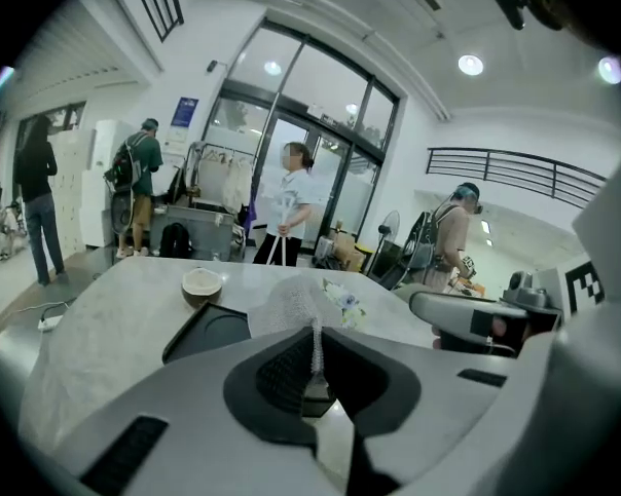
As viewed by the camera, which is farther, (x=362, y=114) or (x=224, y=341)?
(x=362, y=114)

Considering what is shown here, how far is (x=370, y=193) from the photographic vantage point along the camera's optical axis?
11.469 ft

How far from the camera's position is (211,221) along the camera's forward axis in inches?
70.93

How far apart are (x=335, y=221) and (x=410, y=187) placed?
2.26 meters

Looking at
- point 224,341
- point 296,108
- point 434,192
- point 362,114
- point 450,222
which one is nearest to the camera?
point 224,341

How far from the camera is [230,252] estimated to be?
7.285 feet

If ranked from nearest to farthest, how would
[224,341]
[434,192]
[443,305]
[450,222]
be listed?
[443,305] → [224,341] → [450,222] → [434,192]

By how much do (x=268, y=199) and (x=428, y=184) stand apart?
390.6 centimetres

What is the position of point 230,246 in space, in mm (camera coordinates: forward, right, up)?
(2173, -1182, 19)

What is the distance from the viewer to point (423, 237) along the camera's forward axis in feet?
3.19

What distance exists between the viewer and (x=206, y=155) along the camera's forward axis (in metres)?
1.82

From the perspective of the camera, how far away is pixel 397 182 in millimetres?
3229

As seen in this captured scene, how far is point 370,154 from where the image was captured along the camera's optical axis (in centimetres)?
308.4

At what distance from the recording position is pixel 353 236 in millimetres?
3554

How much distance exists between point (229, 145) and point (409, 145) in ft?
12.95

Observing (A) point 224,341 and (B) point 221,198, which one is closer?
(A) point 224,341

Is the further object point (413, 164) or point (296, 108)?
point (413, 164)

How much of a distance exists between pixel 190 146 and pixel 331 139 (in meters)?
2.44

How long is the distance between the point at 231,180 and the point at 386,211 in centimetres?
319.7

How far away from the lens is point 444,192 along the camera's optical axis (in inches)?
113.70

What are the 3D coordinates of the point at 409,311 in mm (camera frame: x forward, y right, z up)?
(610, 458, -294)

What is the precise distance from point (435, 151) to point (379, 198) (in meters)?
2.47

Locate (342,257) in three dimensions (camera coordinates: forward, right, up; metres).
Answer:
(2.751, 0.583, -0.166)
